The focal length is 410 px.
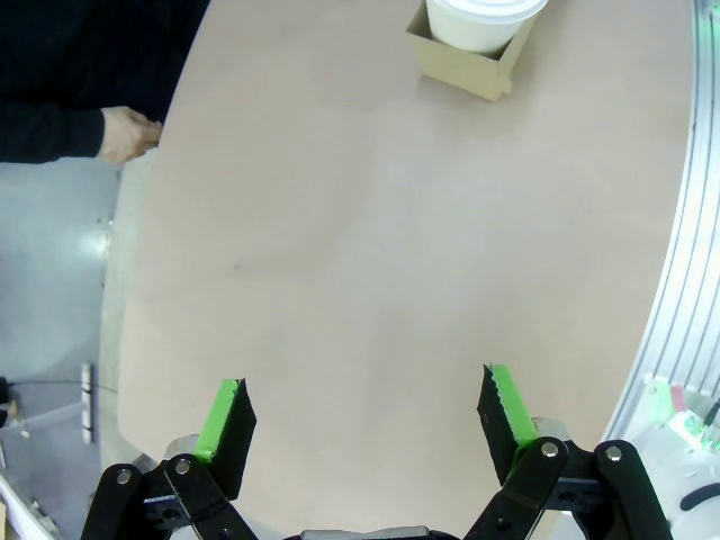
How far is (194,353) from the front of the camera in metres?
0.471

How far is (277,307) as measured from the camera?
43.4 centimetres

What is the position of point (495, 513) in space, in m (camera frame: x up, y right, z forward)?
(-0.048, 0.028, 0.070)

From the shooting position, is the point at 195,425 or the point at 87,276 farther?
the point at 87,276

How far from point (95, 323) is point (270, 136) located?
1.816 meters

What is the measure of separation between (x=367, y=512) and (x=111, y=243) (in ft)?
5.773

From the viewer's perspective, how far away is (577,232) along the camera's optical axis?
34.5 cm

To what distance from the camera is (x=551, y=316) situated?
1.167 ft

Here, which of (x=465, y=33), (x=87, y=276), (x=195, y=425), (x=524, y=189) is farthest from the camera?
(x=87, y=276)

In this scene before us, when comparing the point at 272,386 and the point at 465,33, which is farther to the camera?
the point at 272,386

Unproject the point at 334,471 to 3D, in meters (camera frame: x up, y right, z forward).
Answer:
(-0.221, -0.028, 0.425)

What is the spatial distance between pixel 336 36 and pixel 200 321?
367 mm

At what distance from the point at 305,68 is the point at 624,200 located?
363mm

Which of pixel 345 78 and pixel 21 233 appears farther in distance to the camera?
pixel 21 233

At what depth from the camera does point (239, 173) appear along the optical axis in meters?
0.442

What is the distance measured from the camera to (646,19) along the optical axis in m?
0.302

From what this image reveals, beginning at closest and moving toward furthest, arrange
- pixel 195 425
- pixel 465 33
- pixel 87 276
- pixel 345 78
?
pixel 465 33, pixel 345 78, pixel 195 425, pixel 87 276

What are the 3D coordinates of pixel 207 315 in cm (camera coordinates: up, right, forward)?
(-4.7, -18.1, 46.2)

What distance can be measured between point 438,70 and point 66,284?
7.263 ft

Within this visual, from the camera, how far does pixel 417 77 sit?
0.380 m

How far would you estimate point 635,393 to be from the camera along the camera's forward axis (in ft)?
1.457

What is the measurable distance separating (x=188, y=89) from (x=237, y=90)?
0.082 metres

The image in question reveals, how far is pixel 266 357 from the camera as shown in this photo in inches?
17.37
